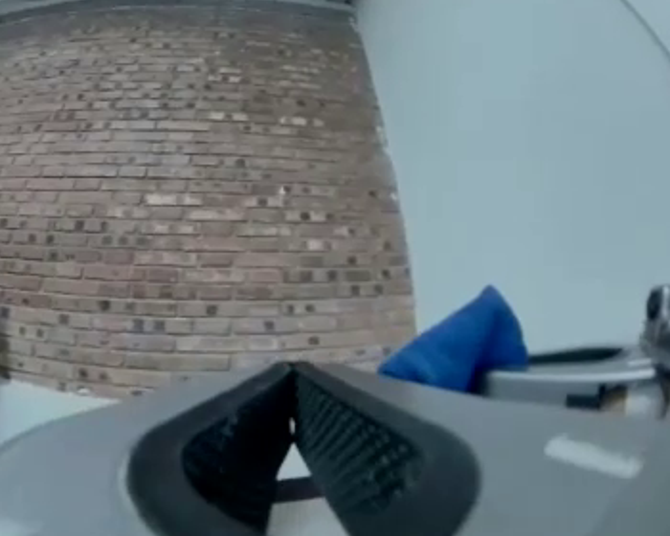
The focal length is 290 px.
(1) the cloth seen at (458, 345) further than 10 cm from cam
Return a boolean.
Solution: True
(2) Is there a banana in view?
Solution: No, there is no banana in view.
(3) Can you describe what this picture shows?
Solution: A close-up wrist-camera view of dark gripper fingers over a pale grey surface, with a blue cloth-like item, some metallic parts and a brick wall beyond.
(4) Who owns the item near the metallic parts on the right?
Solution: Can't tell from the photo.
(5) Compute the norm of the vector from pixel (378, 353) to the cloth seen at (458, 345). I need it in cm.
Solution: 95.1
(6) How far away from the viewer does pixel (60, 314) sit in cm?
Solution: 71.4
